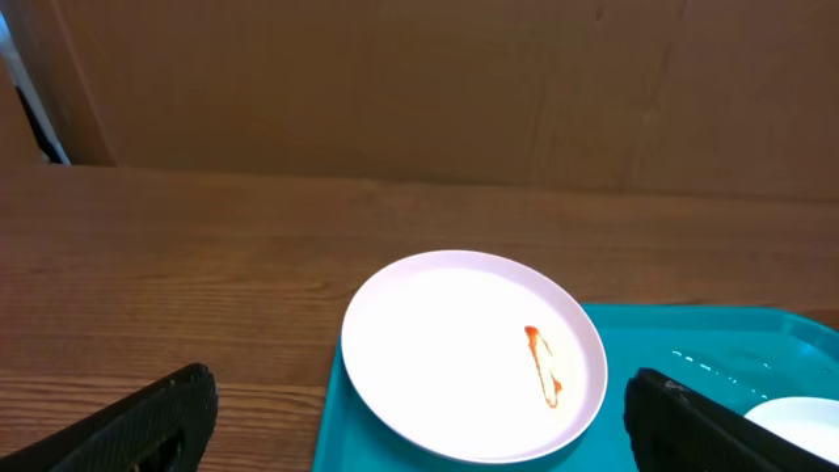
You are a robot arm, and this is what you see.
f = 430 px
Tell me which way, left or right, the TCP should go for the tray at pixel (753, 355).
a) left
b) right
b
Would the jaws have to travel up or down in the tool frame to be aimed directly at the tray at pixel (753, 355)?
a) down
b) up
a
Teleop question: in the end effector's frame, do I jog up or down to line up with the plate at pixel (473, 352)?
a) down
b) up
a
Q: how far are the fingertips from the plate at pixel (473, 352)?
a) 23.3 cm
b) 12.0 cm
a
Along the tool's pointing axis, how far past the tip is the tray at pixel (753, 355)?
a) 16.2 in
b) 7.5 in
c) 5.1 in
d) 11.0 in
b
